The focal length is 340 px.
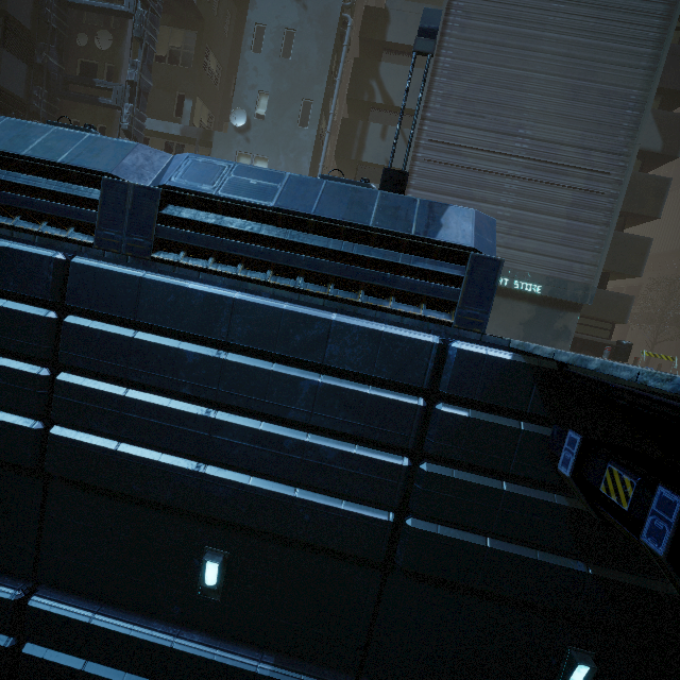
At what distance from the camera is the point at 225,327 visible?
5.14 meters

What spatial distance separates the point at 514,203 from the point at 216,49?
1904cm

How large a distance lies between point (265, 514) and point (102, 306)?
13.5ft

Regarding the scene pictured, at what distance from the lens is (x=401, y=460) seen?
5.14 meters

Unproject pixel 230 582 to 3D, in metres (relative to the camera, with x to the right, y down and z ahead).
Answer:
(-1.87, 4.13, 5.78)

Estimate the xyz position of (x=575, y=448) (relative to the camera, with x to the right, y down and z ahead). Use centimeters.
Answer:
(283, 131, 408)

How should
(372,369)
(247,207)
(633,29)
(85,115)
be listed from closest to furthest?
(372,369) < (247,207) < (633,29) < (85,115)

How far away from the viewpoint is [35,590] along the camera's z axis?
6.13 metres

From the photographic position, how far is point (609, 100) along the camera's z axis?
14.3 meters

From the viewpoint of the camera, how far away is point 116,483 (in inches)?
219

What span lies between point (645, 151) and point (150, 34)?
24365 millimetres

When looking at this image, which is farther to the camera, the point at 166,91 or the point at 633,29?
the point at 166,91

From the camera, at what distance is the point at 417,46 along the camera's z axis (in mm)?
7316

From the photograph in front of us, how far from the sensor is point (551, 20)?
14.2 metres

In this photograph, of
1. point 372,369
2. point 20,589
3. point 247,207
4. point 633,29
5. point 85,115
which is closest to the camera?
point 372,369

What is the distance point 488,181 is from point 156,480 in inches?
642

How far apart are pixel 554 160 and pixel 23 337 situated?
1867 cm

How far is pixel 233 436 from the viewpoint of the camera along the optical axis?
5293 millimetres

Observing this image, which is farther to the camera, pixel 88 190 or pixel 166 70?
pixel 166 70

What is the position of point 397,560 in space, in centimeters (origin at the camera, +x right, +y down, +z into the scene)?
(90, 344, 530)

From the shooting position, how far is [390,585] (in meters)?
5.53

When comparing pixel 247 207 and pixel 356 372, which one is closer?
pixel 356 372

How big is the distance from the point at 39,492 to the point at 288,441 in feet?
15.2
